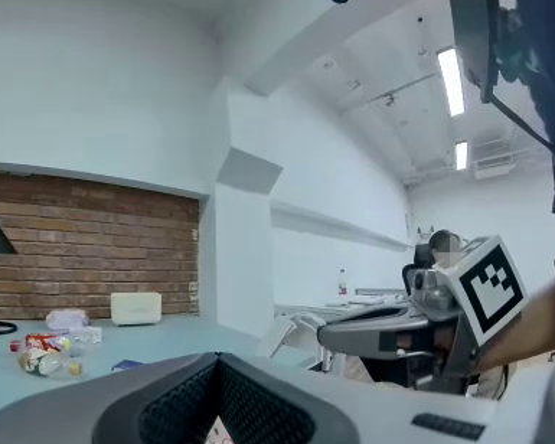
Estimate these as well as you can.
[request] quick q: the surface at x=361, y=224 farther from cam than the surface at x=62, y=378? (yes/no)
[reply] Yes.
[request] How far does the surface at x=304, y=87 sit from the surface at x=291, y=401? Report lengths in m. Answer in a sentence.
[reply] The direct distance between the surface at x=291, y=401 and the surface at x=304, y=87 works out to 2.9 m.
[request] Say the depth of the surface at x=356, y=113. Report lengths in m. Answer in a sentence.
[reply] The scene depth at the surface at x=356, y=113 is 3.0 m.
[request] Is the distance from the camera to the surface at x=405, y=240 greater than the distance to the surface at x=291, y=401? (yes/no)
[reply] Yes.
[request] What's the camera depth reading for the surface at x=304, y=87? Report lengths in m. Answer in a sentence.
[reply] The distance between the lens and the surface at x=304, y=87 is 2.4 m.
